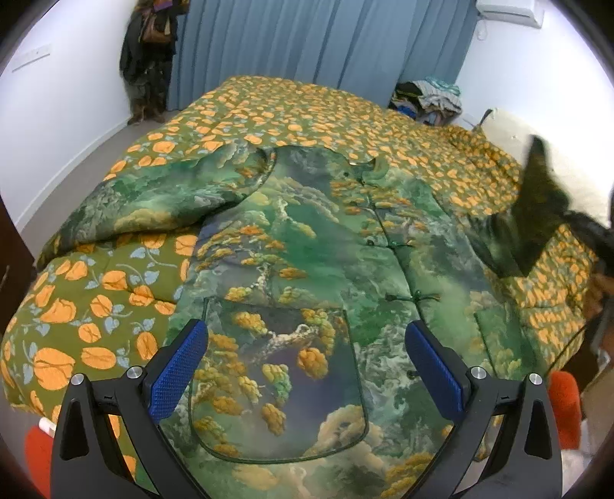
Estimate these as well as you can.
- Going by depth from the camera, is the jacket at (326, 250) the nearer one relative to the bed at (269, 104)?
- Yes
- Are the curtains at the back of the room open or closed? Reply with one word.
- Closed
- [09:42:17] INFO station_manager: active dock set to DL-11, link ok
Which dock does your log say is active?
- Dock DL-11
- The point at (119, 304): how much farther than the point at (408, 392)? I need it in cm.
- 2.9 cm
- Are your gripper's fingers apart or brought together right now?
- My gripper is open, with its two fingers spread apart.
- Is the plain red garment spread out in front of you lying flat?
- The garment spread out in front of me is lying flat, but it is a patterned green one, not plain red.
